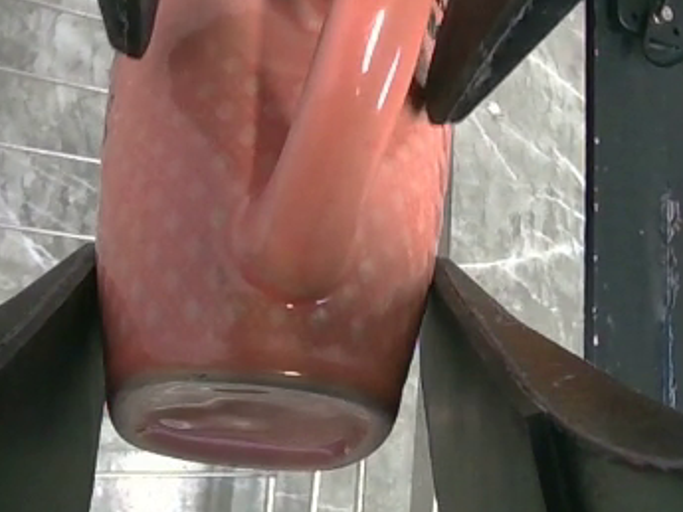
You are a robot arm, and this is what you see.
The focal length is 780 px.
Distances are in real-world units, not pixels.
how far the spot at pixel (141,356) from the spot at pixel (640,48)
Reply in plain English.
The actual distance between the spot at pixel (141,356) and the spot at pixel (640,48) is close to 19.0 in.
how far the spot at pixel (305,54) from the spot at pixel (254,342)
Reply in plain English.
The actual distance between the spot at pixel (305,54) and the spot at pixel (254,342) is close to 1.8 in.
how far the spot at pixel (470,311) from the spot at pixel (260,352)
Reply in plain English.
The actual distance between the spot at pixel (470,311) and the spot at pixel (260,352) is close to 1.2 in.
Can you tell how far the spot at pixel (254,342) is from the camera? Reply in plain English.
Seen from the camera, the spot at pixel (254,342) lies at a depth of 4.0 in.
